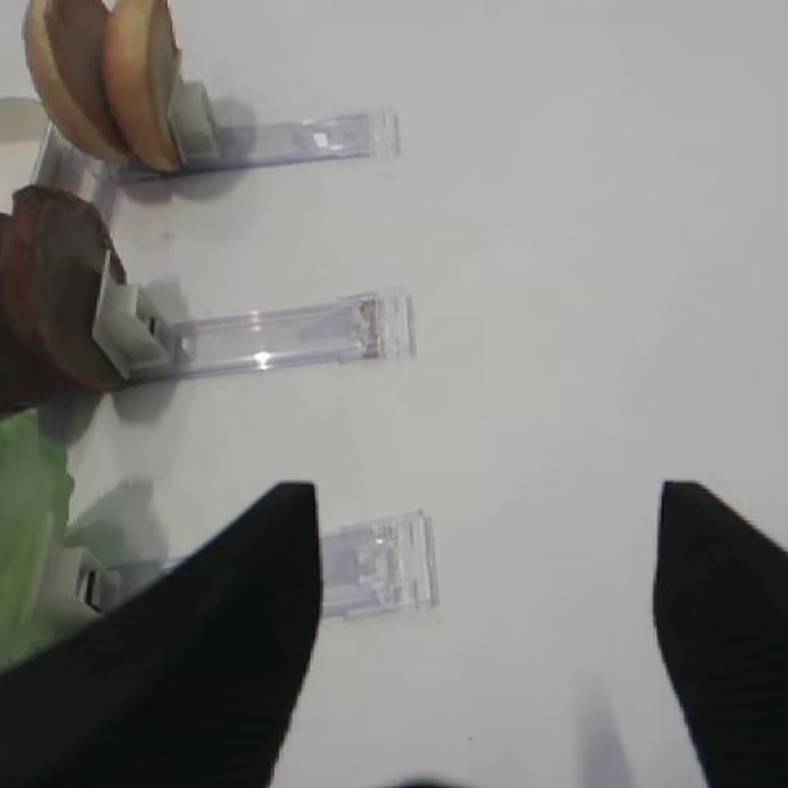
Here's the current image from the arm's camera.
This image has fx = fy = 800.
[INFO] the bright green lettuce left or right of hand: Left.
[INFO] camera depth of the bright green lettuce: 28.2 cm.
